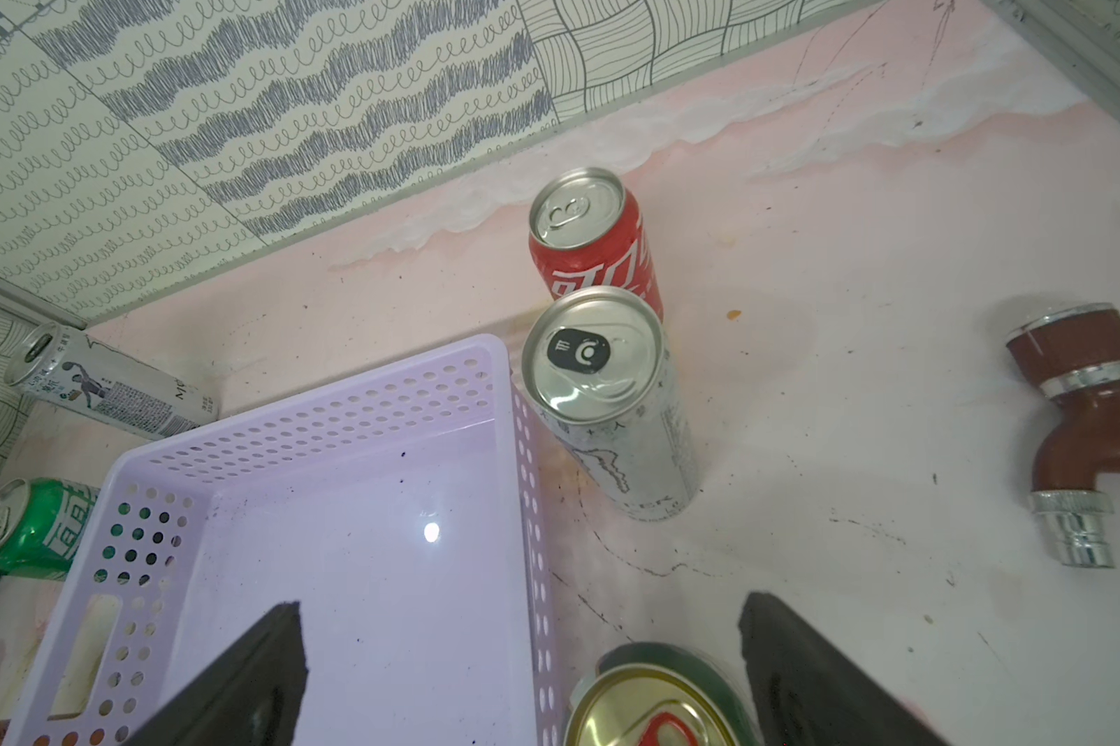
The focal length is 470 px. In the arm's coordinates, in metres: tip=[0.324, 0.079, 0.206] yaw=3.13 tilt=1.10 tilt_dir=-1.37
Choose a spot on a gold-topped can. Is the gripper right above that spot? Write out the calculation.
Gold-topped can: at (658, 724)
Going straight down, the gripper lands at: (611, 654)
Gap right in the image ~ 0.013 m
Gap up in the image ~ -0.018 m
Image right, in the arm's axes = (cos(yaw), sin(yaw)) = (cos(3.13), sin(3.13)) = (-1.000, 0.012)
Image up, in the arm's axes = (-sin(yaw), cos(yaw)) = (-0.012, -1.000)
Move = gap right * image right + gap up * image up = 0.013 * (-1.000, 0.012) + (-0.018) * (-0.012, -1.000) = (-0.013, 0.018) m
New position = tip + move = (0.324, 0.079) + (-0.013, 0.018) = (0.311, 0.097) m
Length of the move = sqrt((-0.013)**2 + 0.018**2) = 0.022 m
Lined up (within 0.02 m)? 0.022 >= 0.02, so no
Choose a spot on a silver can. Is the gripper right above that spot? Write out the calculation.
Silver can: at (597, 369)
Going straight down, the gripper lands at: (611, 654)
Gap right in the image ~ 0.011 m (measured parallel to the ground, though from here the point appears left of the landing spot)
Gap up in the image ~ 0.080 m
Image right, in the arm's axes = (cos(yaw), sin(yaw)) = (cos(3.13), sin(3.13)) = (-1.000, 0.012)
Image up, in the arm's axes = (-sin(yaw), cos(yaw)) = (-0.012, -1.000)
Move = gap right * image right + gap up * image up = 0.011 * (-1.000, 0.012) + 0.080 * (-0.012, -1.000) = (-0.012, -0.080) m
New position = tip + move = (0.324, 0.079) + (-0.012, -0.080) = (0.312, -0.001) m
Length of the move = sqrt((-0.012)**2 + (-0.080)**2) = 0.081 m
Lined up (within 0.02 m)? 0.081 >= 0.02, so no
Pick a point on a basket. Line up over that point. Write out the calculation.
Basket: at (355, 500)
Going straight down, the gripper lands at: (611, 654)
Gap right in the image ~ -0.212 m
Gap up in the image ~ 0.104 m
Image right, in the arm's axes = (cos(yaw), sin(yaw)) = (cos(3.13), sin(3.13)) = (-1.000, 0.012)
Image up, in the arm's axes = (-sin(yaw), cos(yaw)) = (-0.012, -1.000)
Move = gap right * image right + gap up * image up = -0.212 * (-1.000, 0.012) + 0.104 * (-0.012, -1.000) = (0.211, -0.107) m
New position = tip + move = (0.324, 0.079) + (0.211, -0.107) = (0.535, -0.028) m
Length of the move = sqrt(0.211**2 + (-0.107)**2) = 0.237 m
Lined up before moving (within 0.02 m)? 0.237 >= 0.02, so no
